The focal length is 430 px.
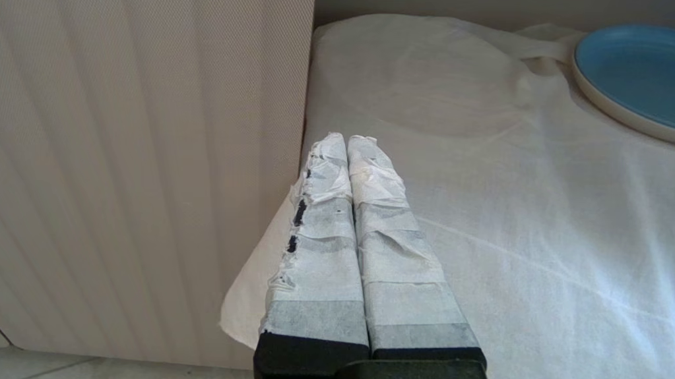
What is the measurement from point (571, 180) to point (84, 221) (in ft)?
1.635

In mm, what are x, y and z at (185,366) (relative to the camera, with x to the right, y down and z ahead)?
(-256, 298, 712)

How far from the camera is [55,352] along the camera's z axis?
66.4 centimetres

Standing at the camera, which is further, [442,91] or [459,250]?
[442,91]

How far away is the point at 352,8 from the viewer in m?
0.669

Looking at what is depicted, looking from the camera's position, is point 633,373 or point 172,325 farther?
point 172,325

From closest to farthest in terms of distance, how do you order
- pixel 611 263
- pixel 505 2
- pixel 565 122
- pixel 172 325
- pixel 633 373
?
pixel 633 373, pixel 611 263, pixel 565 122, pixel 172 325, pixel 505 2

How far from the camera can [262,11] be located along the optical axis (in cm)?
27.1

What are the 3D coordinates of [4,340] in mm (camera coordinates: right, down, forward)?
(-520, 236, 637)

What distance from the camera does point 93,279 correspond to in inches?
20.12

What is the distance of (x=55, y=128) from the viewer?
0.340m

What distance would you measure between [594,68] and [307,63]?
0.388m

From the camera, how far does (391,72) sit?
478 mm

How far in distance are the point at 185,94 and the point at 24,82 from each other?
0.123 meters

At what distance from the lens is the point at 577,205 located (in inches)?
16.58

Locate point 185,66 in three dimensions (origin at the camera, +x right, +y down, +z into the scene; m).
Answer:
(-0.110, -0.089, 0.300)

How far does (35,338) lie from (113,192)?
41.2cm

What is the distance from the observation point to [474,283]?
348 mm

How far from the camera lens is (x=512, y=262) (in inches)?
14.37

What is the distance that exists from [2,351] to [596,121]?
93.4 centimetres

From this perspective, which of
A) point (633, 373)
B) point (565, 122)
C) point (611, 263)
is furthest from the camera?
point (565, 122)

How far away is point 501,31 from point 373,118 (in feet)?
0.883

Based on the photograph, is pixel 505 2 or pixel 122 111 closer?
pixel 122 111
